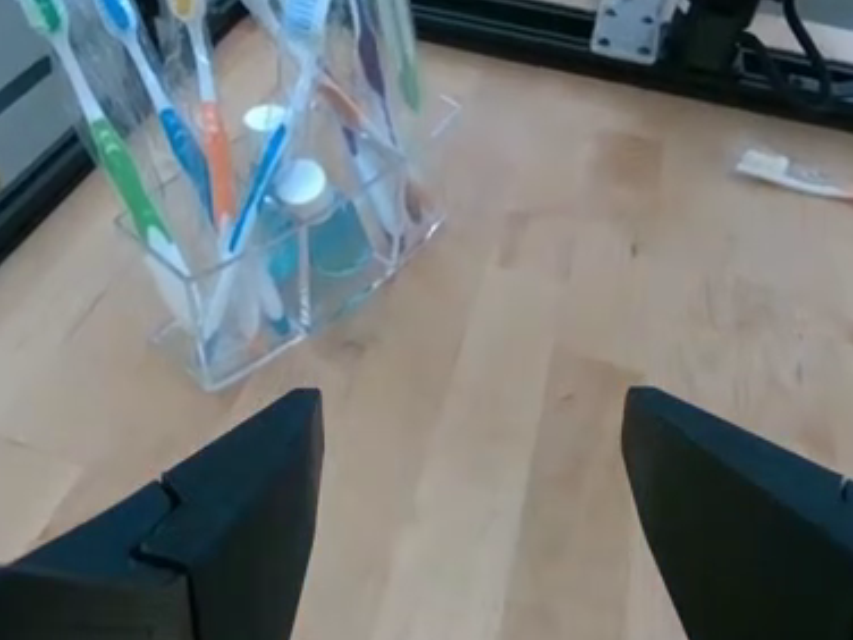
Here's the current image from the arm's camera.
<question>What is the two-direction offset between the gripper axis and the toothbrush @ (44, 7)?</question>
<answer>14.7 centimeters left, then 5.9 centimeters up.</answer>
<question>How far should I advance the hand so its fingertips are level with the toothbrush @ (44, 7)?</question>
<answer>20.0 centimeters.</answer>
